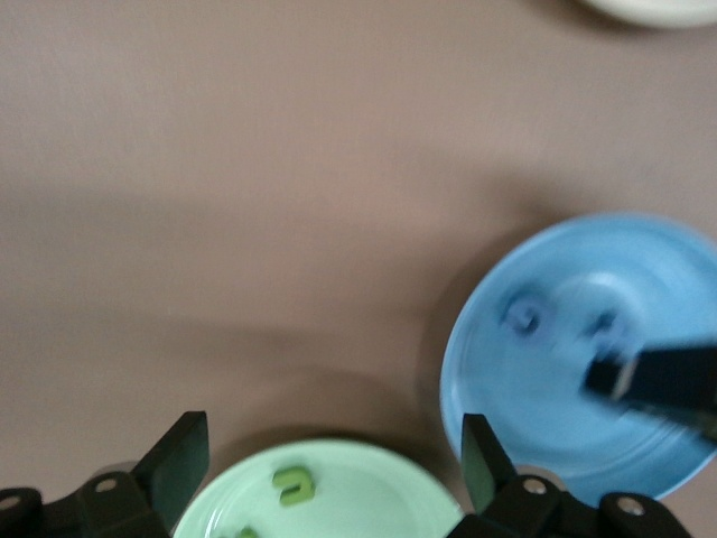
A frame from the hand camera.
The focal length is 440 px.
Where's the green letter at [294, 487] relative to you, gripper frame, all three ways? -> Left: 0.035 m; down: 0.090 m; forward: 0.116 m
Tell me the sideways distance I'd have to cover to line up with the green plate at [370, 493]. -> Right: 0.016 m
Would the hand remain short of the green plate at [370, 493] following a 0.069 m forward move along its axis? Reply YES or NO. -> YES
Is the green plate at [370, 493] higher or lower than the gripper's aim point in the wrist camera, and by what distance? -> Down: 0.098 m
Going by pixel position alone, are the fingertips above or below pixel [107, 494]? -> Above
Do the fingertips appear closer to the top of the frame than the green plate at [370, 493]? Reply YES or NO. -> YES
